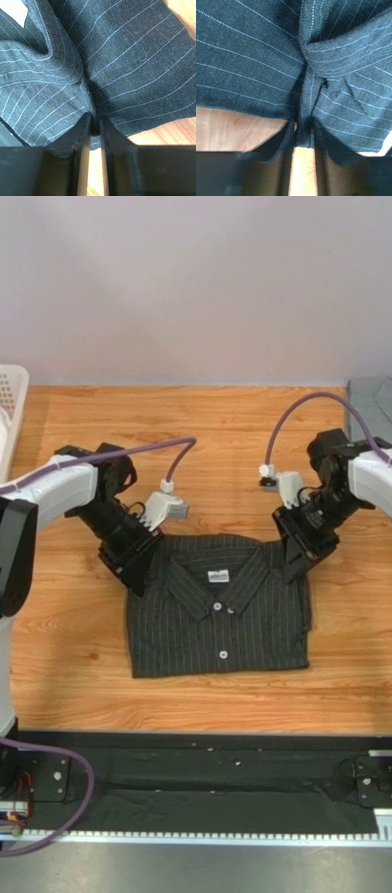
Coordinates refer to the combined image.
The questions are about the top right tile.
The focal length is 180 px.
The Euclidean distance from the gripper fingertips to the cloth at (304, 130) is 8 mm.
